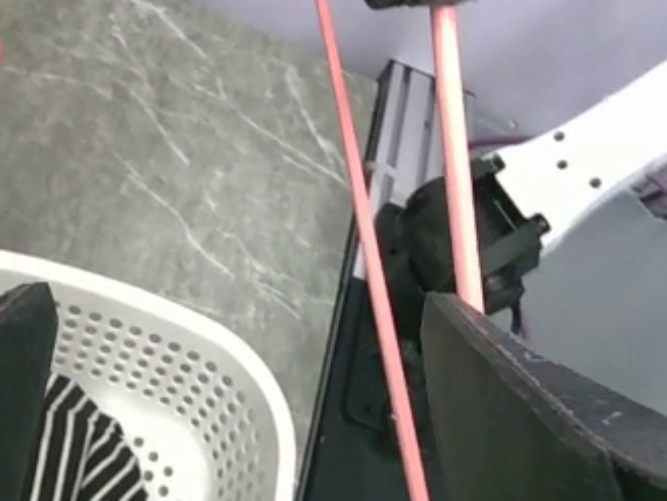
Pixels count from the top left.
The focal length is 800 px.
Would the white basket seen at (197, 402) be cut away before the middle if you cropped the photo bit by bit from its right side? Answer: no
If the camera pans right, will the white basket seen at (197, 402) drift toward the middle of the frame? Answer: no
